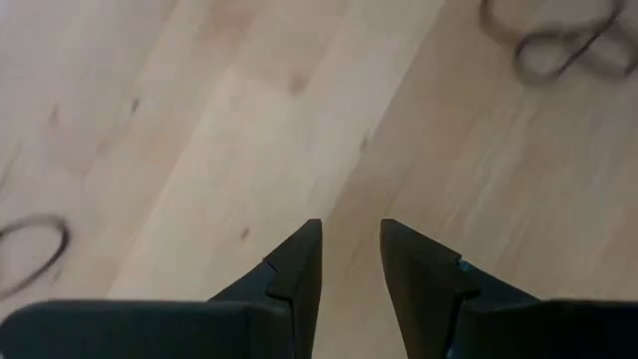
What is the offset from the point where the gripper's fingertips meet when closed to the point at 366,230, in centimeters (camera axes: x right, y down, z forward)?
(1.5, 0.8, 7.1)

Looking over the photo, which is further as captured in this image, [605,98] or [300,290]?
[605,98]

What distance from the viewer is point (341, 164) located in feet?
0.598

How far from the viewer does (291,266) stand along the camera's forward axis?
71 millimetres

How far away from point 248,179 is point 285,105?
0.048m

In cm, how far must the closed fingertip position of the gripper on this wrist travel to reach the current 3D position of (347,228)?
7.2

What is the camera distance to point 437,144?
0.179m

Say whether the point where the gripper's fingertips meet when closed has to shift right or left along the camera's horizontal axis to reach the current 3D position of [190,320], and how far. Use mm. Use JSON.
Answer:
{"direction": "left", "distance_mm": 24}

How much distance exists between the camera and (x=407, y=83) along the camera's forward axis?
18.1 cm

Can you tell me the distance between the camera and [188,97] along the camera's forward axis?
190mm

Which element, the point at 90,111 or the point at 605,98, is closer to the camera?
the point at 605,98

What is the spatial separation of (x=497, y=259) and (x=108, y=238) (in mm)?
224

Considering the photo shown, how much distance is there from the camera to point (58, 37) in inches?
7.73

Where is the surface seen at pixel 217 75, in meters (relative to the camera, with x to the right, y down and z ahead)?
(-0.061, -0.063, 0.189)

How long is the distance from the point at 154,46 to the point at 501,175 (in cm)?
21.4

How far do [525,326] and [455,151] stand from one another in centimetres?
14.9

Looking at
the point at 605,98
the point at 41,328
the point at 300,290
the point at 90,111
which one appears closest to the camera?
the point at 41,328

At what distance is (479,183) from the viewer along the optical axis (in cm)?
17.7

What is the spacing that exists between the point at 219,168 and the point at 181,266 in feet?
0.201

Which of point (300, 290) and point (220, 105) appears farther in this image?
point (220, 105)

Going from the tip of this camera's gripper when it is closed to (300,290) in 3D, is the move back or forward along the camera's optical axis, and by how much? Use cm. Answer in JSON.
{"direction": "back", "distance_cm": 4.5}

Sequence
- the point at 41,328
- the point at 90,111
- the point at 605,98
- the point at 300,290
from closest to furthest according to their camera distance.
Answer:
the point at 41,328, the point at 300,290, the point at 605,98, the point at 90,111

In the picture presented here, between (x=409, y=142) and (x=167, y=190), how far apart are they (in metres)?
0.142

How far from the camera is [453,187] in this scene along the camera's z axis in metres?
0.178

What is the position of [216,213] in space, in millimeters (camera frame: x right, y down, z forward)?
(-61, 18, 186)

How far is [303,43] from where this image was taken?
186 millimetres

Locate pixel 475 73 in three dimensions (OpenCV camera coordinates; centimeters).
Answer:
(8.5, -6.1, 17.9)
